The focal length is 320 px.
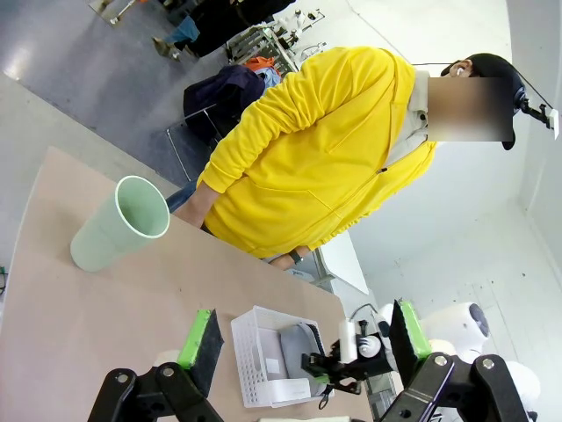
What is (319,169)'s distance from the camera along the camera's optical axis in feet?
2.44

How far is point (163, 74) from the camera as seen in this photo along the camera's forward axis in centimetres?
270.5

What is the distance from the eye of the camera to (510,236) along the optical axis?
308.1 cm

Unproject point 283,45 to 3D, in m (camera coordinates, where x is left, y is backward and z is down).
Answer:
(0.064, -4.179, -2.682)

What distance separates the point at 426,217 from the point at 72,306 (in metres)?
3.58

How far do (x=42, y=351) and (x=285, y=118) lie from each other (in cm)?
64.3

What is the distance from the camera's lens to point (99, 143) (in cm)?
169.0

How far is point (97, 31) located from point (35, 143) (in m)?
1.48

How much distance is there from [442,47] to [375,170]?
11.727 ft

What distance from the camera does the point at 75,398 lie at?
0.999ft

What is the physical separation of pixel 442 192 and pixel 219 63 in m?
3.54

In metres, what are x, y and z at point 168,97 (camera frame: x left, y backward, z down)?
(1.099, -2.618, -1.191)

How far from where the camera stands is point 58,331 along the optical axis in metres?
0.33

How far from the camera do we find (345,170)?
0.74 m

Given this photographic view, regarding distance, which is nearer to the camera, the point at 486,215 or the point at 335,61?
the point at 335,61

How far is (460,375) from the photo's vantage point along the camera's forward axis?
8.8cm

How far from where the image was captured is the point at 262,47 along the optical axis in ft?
14.44

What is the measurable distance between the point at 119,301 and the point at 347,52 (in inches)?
26.87

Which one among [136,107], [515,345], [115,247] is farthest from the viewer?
[515,345]

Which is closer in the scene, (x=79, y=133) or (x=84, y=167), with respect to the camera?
(x=84, y=167)

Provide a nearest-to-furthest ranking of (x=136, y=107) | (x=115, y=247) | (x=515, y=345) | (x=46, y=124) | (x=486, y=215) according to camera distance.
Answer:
1. (x=115, y=247)
2. (x=46, y=124)
3. (x=136, y=107)
4. (x=515, y=345)
5. (x=486, y=215)

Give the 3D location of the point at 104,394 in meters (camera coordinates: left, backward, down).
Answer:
(0.056, -0.077, 0.052)

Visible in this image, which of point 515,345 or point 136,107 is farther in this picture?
point 515,345
